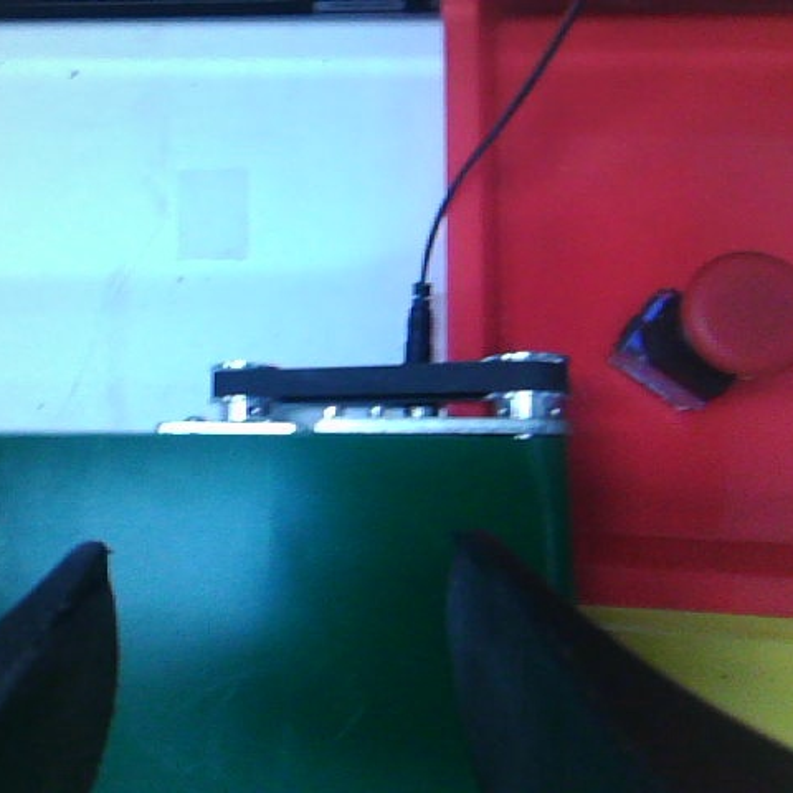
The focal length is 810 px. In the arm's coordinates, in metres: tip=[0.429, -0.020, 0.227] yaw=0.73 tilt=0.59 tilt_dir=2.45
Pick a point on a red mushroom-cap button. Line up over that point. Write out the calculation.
Red mushroom-cap button: at (747, 301)
Where the gripper would land: (340, 581)
Gap right in the image ~ 0.122 m
Gap up in the image ~ 0.078 m
Image right, in the arm's axes = (cos(yaw), sin(yaw)) = (cos(0.73), sin(0.73)) = (0.745, 0.667)
Image up, in the arm's axes = (-sin(yaw), cos(yaw)) = (-0.667, 0.745)
Move = gap right * image right + gap up * image up = 0.122 * (0.745, 0.667) + 0.078 * (-0.667, 0.745) = (0.039, 0.139) m
Target = tip + move = (0.429, -0.020) + (0.039, 0.139) = (0.468, 0.119) m
Distance to move = sqrt(0.039**2 + 0.139**2) = 0.144 m
Already lined up (within 0.02 m)? 0.144 >= 0.02, so no
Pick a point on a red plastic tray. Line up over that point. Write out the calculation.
Red plastic tray: at (655, 156)
Where the gripper would land: (340, 581)
Gap right in the image ~ 0.128 m
Gap up in the image ~ 0.162 m
Image right, in the arm's axes = (cos(yaw), sin(yaw)) = (cos(0.73), sin(0.73)) = (0.745, 0.667)
Image up, in the arm's axes = (-sin(yaw), cos(yaw)) = (-0.667, 0.745)
Move = gap right * image right + gap up * image up = 0.128 * (0.745, 0.667) + 0.162 * (-0.667, 0.745) = (-0.013, 0.206) m
Target = tip + move = (0.429, -0.020) + (-0.013, 0.206) = (0.416, 0.186) m
Distance to move = sqrt((-0.013)**2 + 0.206**2) = 0.206 m
Already lined up (within 0.02 m)? 0.206 >= 0.02, so no
